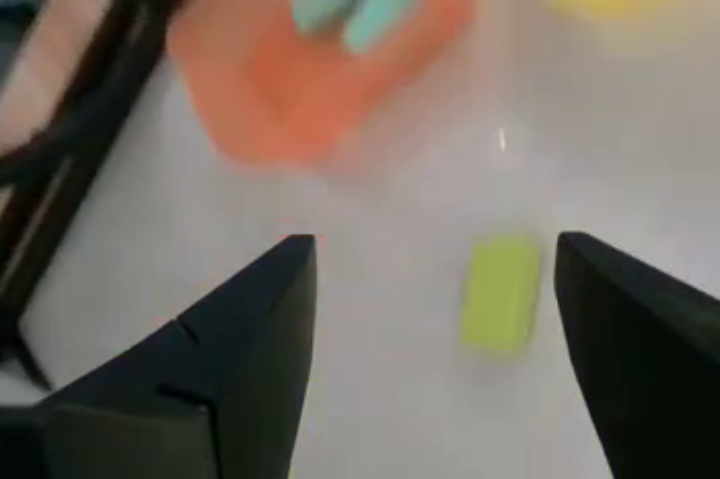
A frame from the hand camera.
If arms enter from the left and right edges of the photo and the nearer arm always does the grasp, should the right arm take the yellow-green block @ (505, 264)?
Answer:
Yes
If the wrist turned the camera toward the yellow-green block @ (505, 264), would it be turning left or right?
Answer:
Right
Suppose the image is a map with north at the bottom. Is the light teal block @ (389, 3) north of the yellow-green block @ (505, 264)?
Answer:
No
